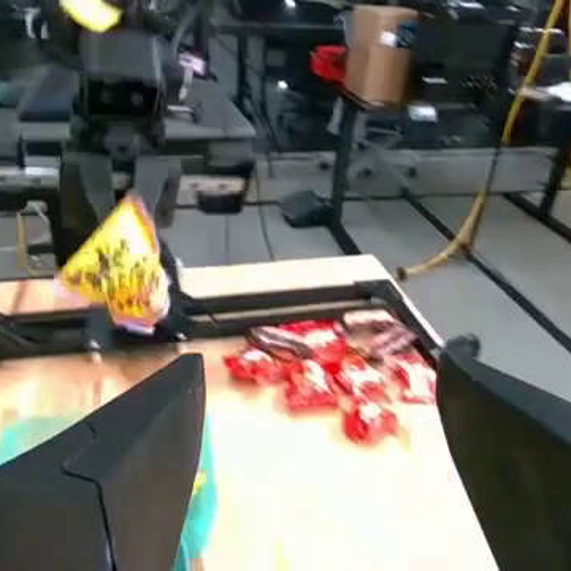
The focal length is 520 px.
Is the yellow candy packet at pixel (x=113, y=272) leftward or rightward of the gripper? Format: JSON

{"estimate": "left"}

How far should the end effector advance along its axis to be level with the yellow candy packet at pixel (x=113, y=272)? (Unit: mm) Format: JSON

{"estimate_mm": 158}

